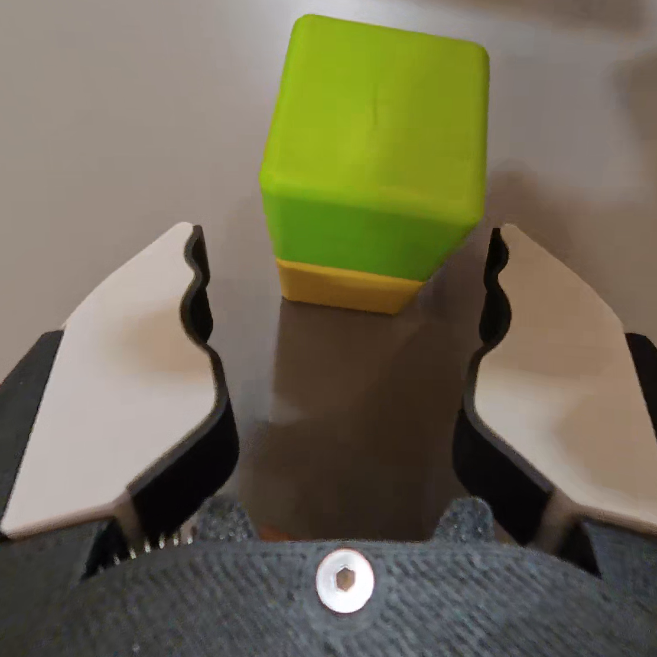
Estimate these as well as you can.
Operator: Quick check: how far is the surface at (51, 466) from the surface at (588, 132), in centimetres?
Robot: 21
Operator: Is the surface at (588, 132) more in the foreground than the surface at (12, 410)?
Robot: nope
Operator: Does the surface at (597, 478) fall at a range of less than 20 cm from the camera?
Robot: yep
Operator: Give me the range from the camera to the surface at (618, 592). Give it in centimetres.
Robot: 6
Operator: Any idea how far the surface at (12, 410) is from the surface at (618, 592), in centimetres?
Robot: 8
